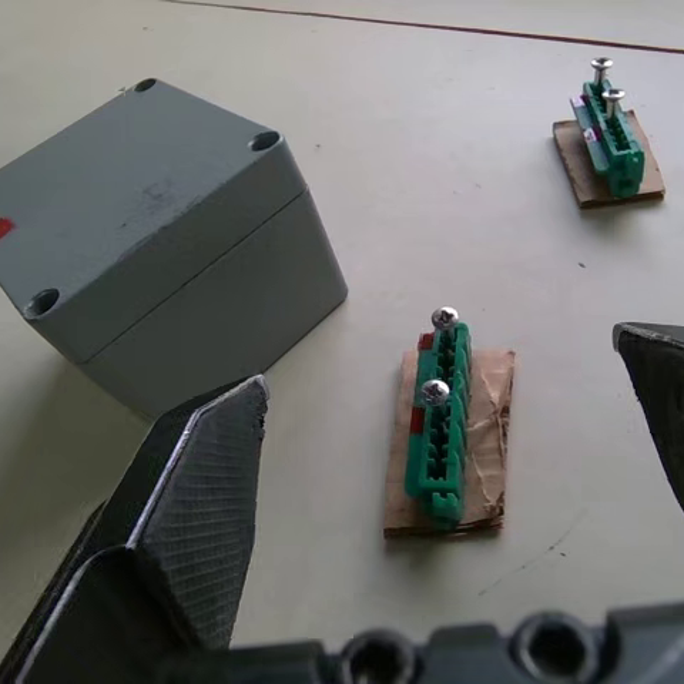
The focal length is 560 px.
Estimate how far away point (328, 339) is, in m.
0.163
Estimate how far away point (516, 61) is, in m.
0.233
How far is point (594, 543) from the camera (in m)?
0.115
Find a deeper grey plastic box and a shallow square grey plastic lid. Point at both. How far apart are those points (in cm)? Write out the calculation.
Deeper grey plastic box: at (153, 238), depth ≈ 12.0 cm
Shallow square grey plastic lid: at (96, 198), depth ≈ 13.3 cm
Gap across the image ≈ 2.3 cm
Depth gap = 13.3 - 12.0 = 1.3 cm
Distance = sqrt(gap across the image^2 + depth gap^2) = sqrt(2.3^2 + 1.3^2) = 2.6 cm
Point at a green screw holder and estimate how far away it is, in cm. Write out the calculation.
Location: (435, 469)
Edge pixels: (433, 520), (444, 308)
Apparent size = sqrt((444 - 433)^2 + (520 - 308)^2) = 212 px
True size ≈ 5.0 cm
Distance from the camera = focal length * true size / apparent size = 560 * 5.0 / 212 = 13.2 cm
